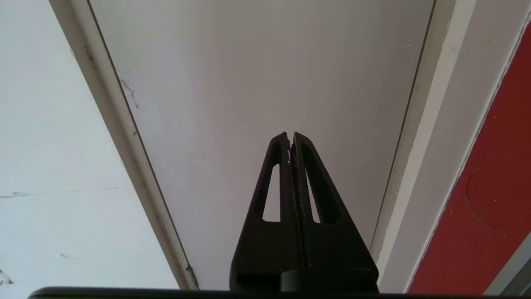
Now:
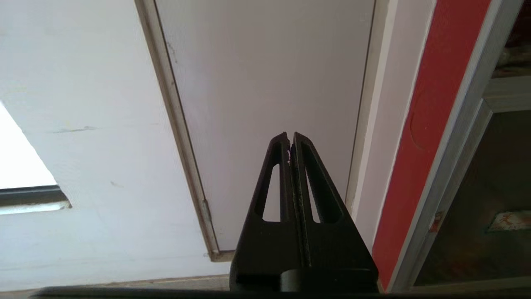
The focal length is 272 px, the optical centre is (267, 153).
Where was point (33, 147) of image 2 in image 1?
out of view
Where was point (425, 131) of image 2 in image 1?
[496, 203]
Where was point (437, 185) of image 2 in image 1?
[518, 283]
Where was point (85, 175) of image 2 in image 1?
[24, 247]
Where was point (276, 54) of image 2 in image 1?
[282, 93]
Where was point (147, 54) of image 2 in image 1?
[90, 99]
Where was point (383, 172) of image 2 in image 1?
[419, 236]
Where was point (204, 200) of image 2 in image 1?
[188, 267]
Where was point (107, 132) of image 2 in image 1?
[47, 198]
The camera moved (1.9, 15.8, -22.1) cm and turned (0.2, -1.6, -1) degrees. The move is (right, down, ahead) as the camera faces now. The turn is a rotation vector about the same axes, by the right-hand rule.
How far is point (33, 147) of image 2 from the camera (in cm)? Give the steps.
In image 1: out of view, so can't triangulate
Depth by eye: about 85.2 cm
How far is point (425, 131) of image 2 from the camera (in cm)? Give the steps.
In image 1: (496, 203)
Lens distortion: small
With the camera's turn undone = (496, 203) rotated by (-0.2, 1.6, 1) degrees = (509, 209)
Disparity in x = 509 - 425 = 84 px
Pixels from centre = 509 - 267 = 242 px
Depth = (focal length * move right - pixels from centre * move ahead) / disparity = (272 * 1.9 - 242 * (-22.1)) / 84 = (516.8 - (-5348.2)) / 84 = 5865 / 84 = 69.8 cm
